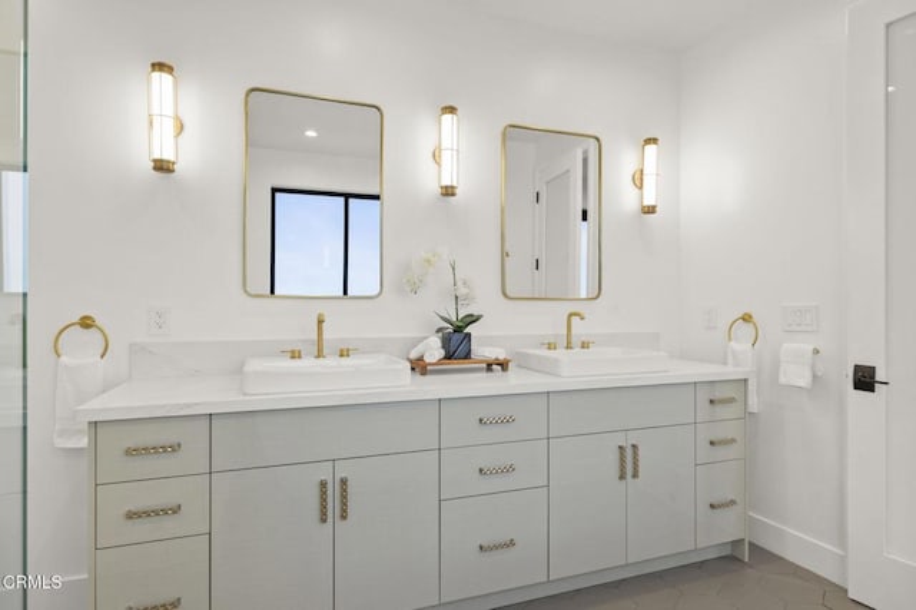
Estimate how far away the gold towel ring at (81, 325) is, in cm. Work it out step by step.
Edges: (52, 340), (109, 340)
Physical size ≈ 21.3 cm
Size in the image = 109 − 52 = 57 px
Focal length ≈ 530 px
Distance = focal length × physical size ÷ size in the image = 530 × 21.3 ÷ 57 = 198.1 cm
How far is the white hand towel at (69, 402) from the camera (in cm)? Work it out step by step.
Edges: (80, 357), (75, 449)
Physical size ≈ 33.0 cm
Size in the image = √((80 − 75)² + (449 − 357)²) = 92 px
Distance = focal length × physical size ÷ size in the image = 530 × 33.0 ÷ 92 = 190.1 cm
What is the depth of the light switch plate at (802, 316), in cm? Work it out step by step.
Edges: (781, 318), (818, 318)
Physical size ≈ 16.4 cm
Size in the image = 818 − 781 = 37 px
Distance = focal length × physical size ÷ size in the image = 530 × 16.4 ÷ 37 = 234.9 cm
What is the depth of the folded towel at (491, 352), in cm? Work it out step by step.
Edges: (472, 352), (506, 353)
Physical size ≈ 15.1 cm
Size in the image = √((506 − 472)² + (353 − 352)²) = 34 px
Distance = focal length × physical size ÷ size in the image = 530 × 15.1 ÷ 34 = 235.4 cm
